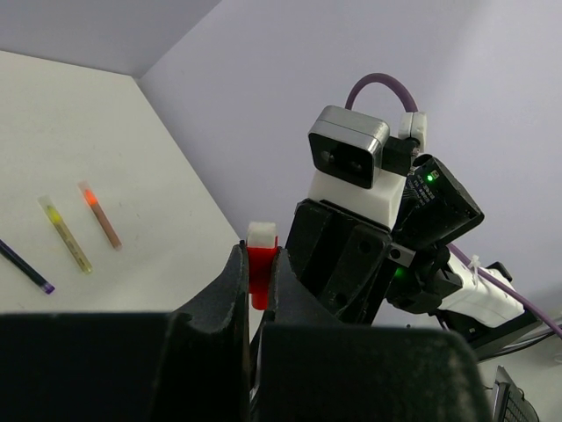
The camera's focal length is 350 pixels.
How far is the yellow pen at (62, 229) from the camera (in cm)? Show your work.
True size ≈ 12.2 cm
Edge pixels: (42, 197), (89, 272)
Size in pixels = √((89 − 42)² + (272 − 197)²) = 89 px
Depth = focal length × true size ÷ size in pixels = 350 × 12.2 ÷ 89 = 48.0 cm
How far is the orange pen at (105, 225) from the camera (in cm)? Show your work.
True size ≈ 12.2 cm
Edge pixels: (81, 182), (119, 249)
Size in pixels = √((119 − 81)² + (249 − 182)²) = 77 px
Depth = focal length × true size ÷ size in pixels = 350 × 12.2 ÷ 77 = 55.5 cm
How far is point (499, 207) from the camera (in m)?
0.75
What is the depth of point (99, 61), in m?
0.71
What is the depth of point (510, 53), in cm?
67.8
